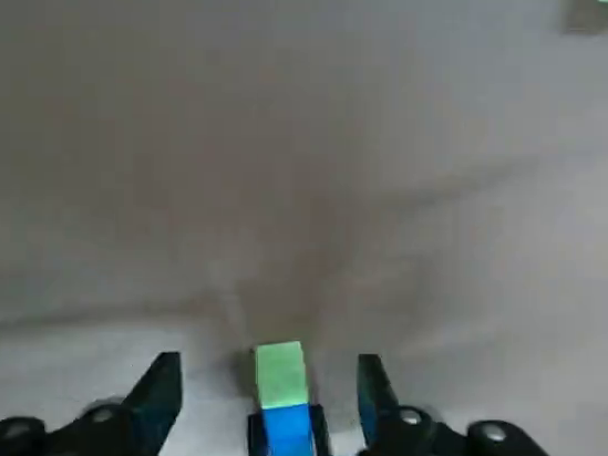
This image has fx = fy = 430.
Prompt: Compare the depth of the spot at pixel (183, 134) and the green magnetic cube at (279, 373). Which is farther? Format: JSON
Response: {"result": "green magnetic cube at (279, 373)"}

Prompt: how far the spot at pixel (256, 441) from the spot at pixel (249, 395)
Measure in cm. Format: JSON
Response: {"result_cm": 2.3}

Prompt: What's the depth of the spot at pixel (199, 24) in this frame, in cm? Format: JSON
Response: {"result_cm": 14.4}

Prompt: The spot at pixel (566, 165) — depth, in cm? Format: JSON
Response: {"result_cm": 17.8}

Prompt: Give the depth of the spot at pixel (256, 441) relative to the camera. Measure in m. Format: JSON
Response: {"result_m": 0.186}

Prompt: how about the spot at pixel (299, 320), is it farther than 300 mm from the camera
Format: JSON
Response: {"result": false}

